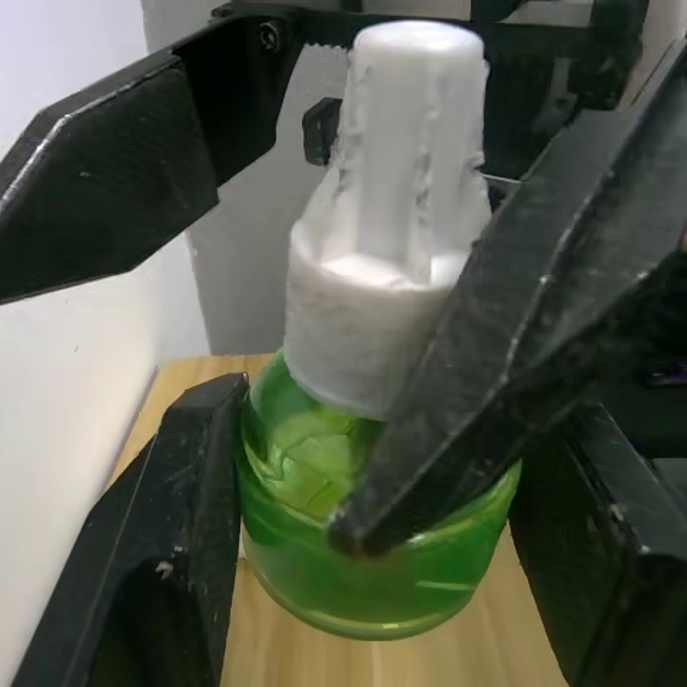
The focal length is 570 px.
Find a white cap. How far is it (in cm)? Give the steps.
Location: (394, 218)
Endpoints: (317, 191), (471, 242)
Size in the image = √((471 − 317)² + (242 − 191)²) = 162 px
Physical size ≈ 1.8 cm
Depth = focal length × physical size / size in the image = 570 × 1.8 / 162 = 6.3 cm
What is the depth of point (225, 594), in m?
0.068
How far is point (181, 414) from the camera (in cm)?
7.5
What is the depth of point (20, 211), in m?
0.070
